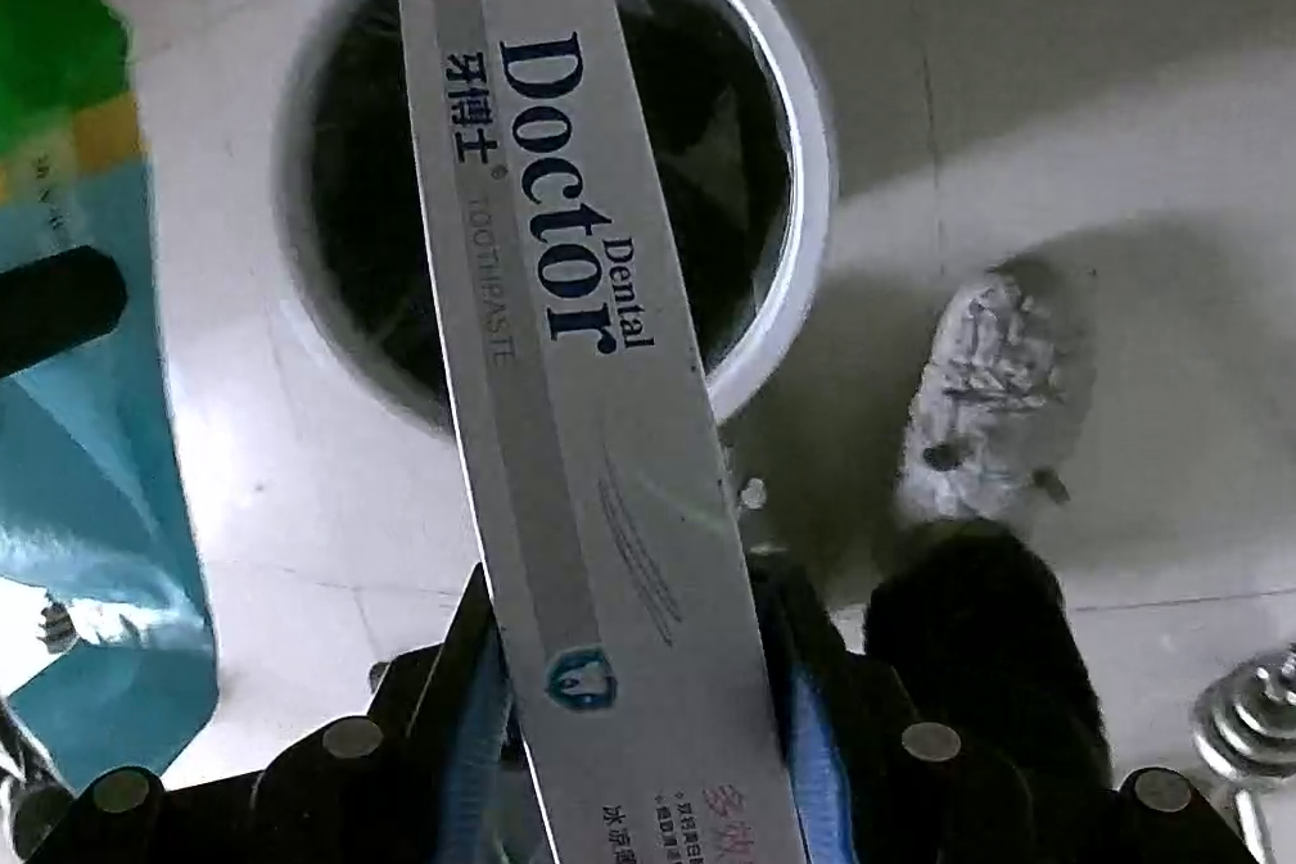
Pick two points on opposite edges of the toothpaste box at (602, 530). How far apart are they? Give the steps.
Physical size ≈ 3.4 cm
Edge pixels: (481, 556), (732, 503)
Size in the image = √((732 - 481)² + (556 - 503)²) = 257 px
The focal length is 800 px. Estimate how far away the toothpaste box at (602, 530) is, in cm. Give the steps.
Distance = focal length × physical size / size in the image = 800 × 3.4 / 257 = 10.6 cm
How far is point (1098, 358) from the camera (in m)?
0.504
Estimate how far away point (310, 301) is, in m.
0.346
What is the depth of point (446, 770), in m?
0.076
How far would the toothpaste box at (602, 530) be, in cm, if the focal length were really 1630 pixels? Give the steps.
Distance = focal length × physical size / size in the image = 1630 × 3.4 / 257 = 21.6 cm
